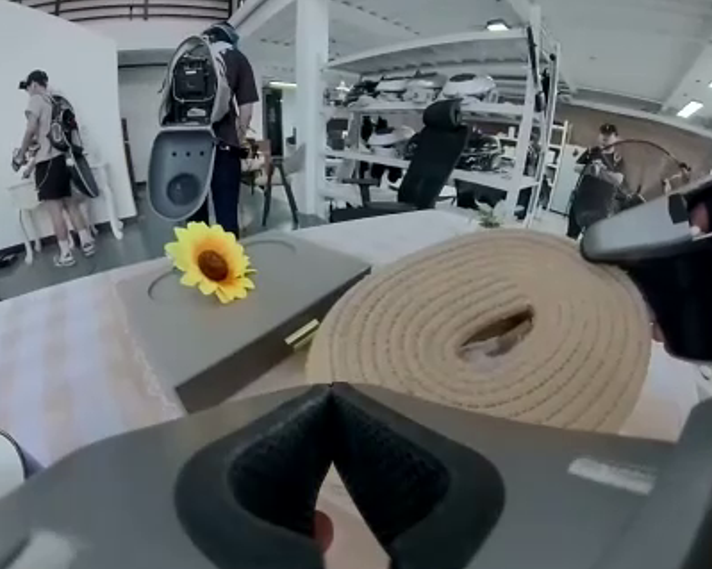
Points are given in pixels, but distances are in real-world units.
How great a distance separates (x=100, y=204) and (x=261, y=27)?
3055 mm

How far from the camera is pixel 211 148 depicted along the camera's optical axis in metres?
1.042

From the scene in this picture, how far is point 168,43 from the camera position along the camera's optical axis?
2478 mm

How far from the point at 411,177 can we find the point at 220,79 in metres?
1.139

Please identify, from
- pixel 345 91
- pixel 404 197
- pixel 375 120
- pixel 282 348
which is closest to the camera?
pixel 282 348

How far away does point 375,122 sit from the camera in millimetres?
2633

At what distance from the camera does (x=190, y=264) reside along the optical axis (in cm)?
21.7

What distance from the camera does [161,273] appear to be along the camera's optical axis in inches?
10.27

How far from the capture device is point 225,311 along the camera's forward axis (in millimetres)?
219

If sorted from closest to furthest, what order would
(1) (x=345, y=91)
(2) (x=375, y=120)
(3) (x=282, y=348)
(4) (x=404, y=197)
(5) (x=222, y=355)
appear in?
(5) (x=222, y=355) < (3) (x=282, y=348) < (4) (x=404, y=197) < (1) (x=345, y=91) < (2) (x=375, y=120)

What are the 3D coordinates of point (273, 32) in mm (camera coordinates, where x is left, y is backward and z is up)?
(1169, -2875, 3731)

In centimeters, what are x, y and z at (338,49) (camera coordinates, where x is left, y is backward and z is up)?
(25.9, -395.0, 442.6)

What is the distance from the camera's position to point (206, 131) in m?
0.979

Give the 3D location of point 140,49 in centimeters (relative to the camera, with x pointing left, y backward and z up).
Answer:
(306.5, -225.6, 331.2)

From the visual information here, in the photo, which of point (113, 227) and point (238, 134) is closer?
point (238, 134)

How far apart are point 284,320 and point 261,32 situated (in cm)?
460.9

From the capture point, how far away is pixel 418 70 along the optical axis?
78.41 inches

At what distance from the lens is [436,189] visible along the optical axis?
1.245m

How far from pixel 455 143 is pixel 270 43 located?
4.579 m

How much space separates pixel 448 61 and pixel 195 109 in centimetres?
189.1

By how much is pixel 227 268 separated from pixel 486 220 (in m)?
0.457

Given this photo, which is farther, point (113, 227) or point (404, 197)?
point (113, 227)

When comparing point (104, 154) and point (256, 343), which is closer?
point (256, 343)
